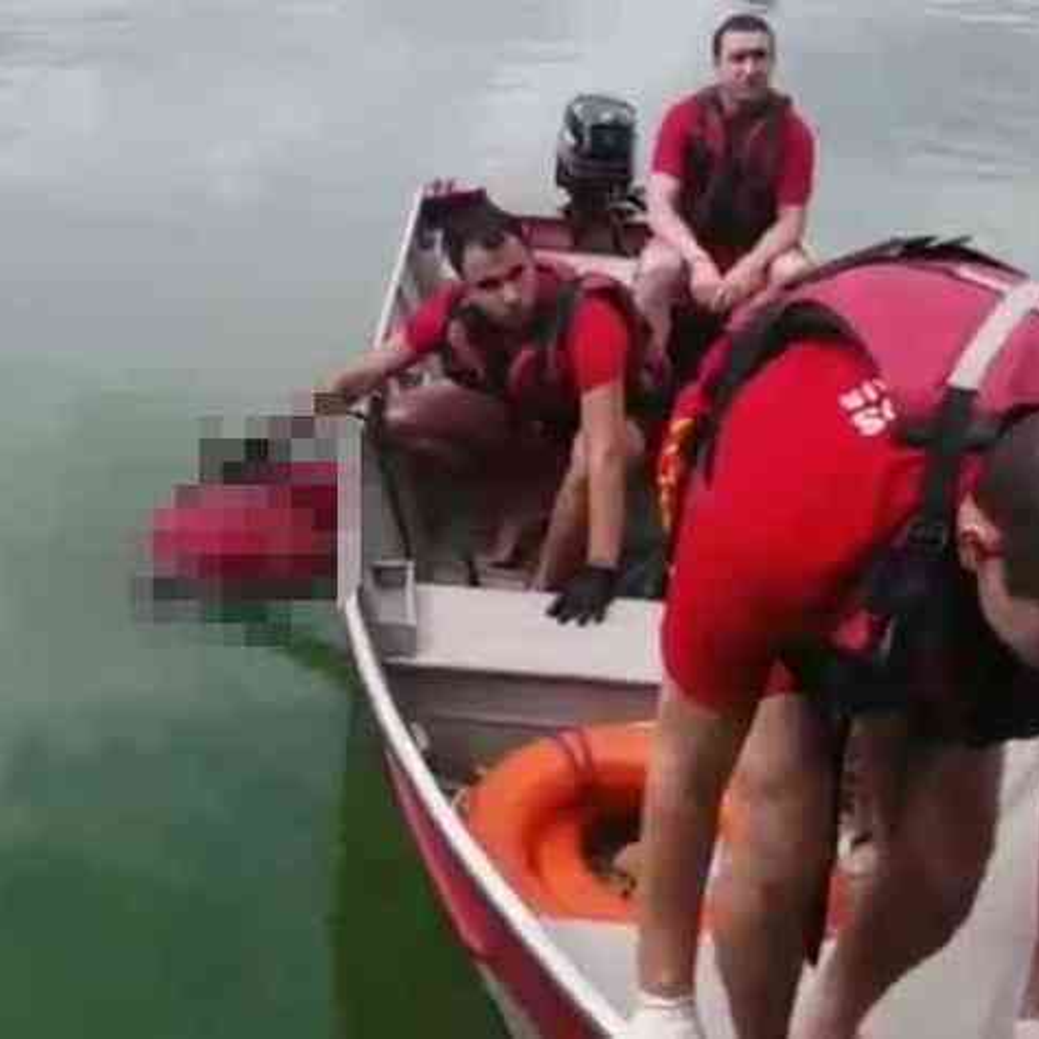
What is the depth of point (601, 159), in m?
6.496
